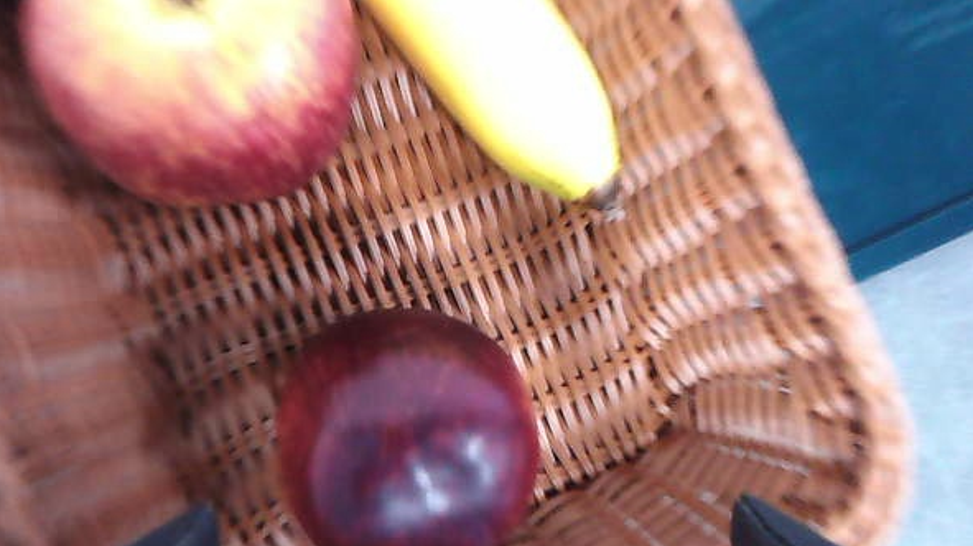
In a Cartesian frame with y pointing up over the image, would subtracting the y of the plum @ 409,438 from the y of the red-yellow round fruit @ 186,69 give a positive or negative number?
Answer: Positive.
With y measured upward from the image's bottom edge, which of the red-yellow round fruit @ 186,69 or the plum @ 409,438 comes first when sorting by y ascending?
Answer: The plum.
If the image's left-right axis were reversed, which side of the red-yellow round fruit @ 186,69 would the plum @ 409,438 be on: right or left?
Answer: Left.
If a hook dragged the red-yellow round fruit @ 186,69 horizontally until it reached the nearer side edge of the picture, would it move right or left?
Answer: Left.
